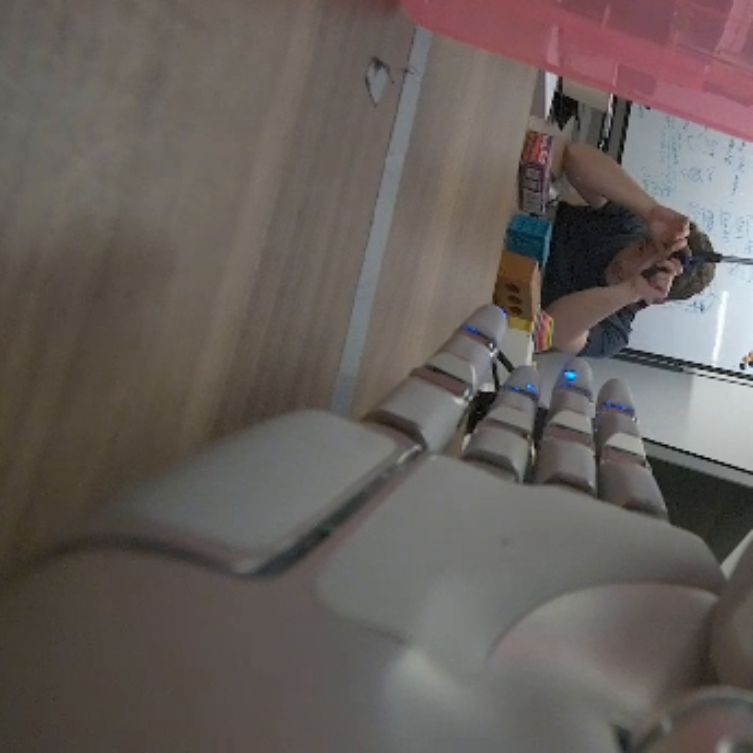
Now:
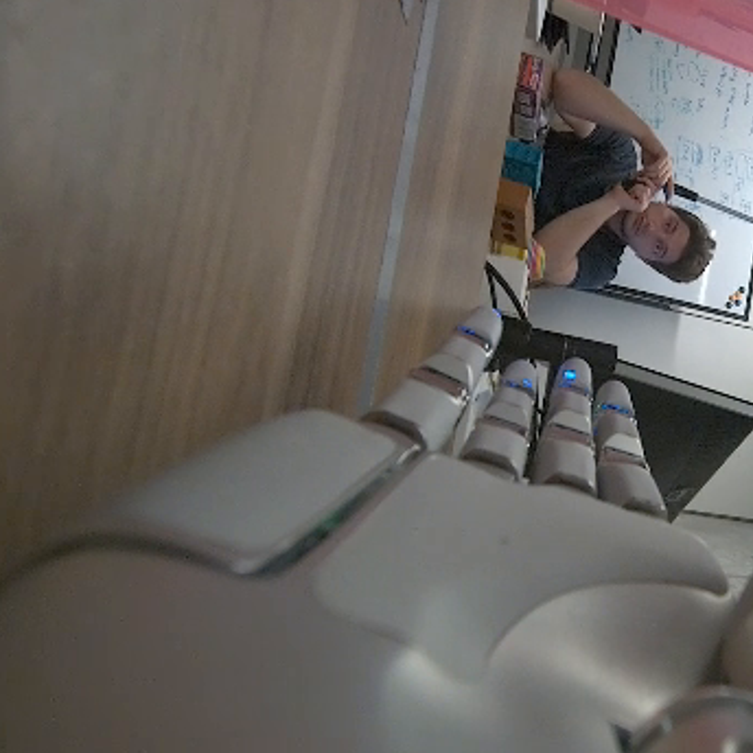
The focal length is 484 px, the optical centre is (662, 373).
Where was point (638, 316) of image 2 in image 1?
[650, 379]
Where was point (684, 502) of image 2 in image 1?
hidden
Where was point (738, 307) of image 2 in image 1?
[752, 368]
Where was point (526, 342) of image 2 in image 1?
hidden
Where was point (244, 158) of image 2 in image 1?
[102, 275]
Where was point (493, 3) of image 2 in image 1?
[491, 84]
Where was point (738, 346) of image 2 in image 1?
out of view
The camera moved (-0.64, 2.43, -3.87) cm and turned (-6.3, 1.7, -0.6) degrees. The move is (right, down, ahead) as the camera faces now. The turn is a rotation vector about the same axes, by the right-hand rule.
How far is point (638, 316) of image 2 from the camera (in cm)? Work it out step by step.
Match in image 1: (650, 379)
Lens distortion: small
Corrected for the turn = (650, 379) rotated by (6.3, -1.7, 0.6) degrees = (636, 325)
Shift in y = 325 - 316 = 9 px, too small to triangulate
Depth ≈ 225.2 cm
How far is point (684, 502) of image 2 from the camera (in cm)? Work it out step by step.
Match in image 1: hidden, so can't triangulate
Depth ≈ 107.6 cm
